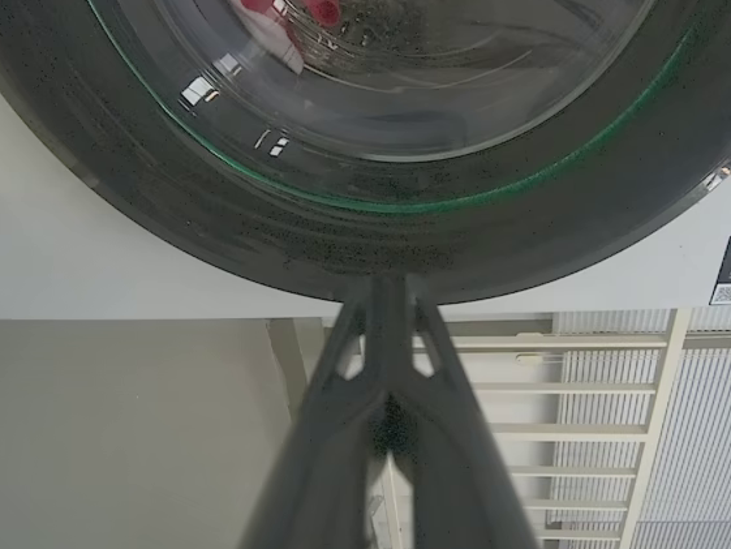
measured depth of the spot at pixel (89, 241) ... 44.9 cm
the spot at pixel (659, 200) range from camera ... 35.3 cm
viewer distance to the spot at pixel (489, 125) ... 41.0 cm
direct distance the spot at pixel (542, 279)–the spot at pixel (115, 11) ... 30.4 cm
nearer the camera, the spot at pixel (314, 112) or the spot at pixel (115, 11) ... The spot at pixel (115, 11)
